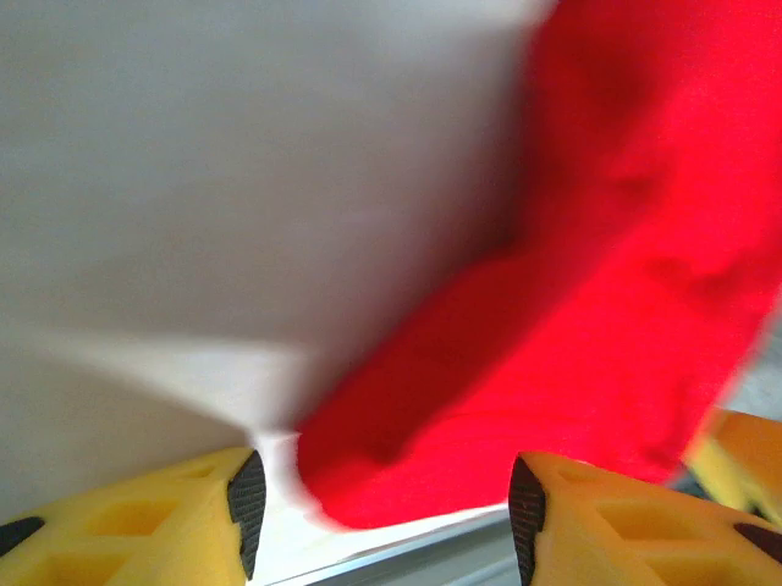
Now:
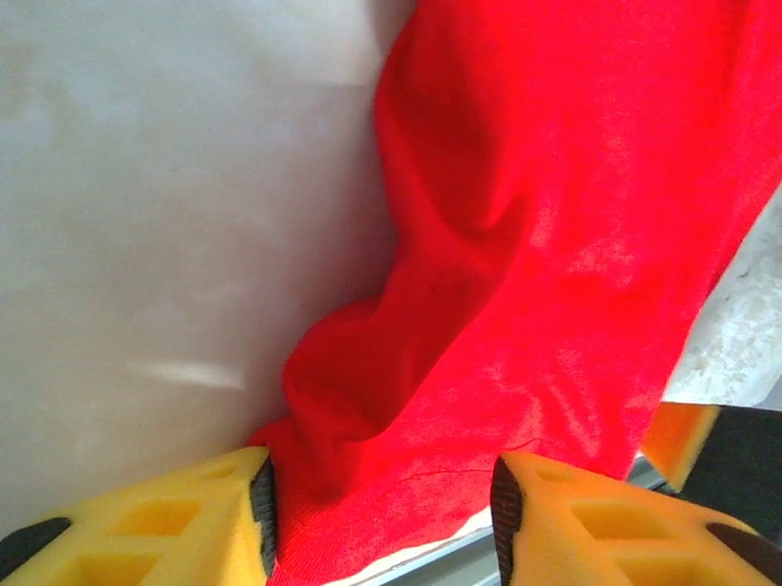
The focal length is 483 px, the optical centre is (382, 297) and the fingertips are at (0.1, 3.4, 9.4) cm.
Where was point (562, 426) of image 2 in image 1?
[626, 411]
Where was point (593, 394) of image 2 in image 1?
[659, 384]
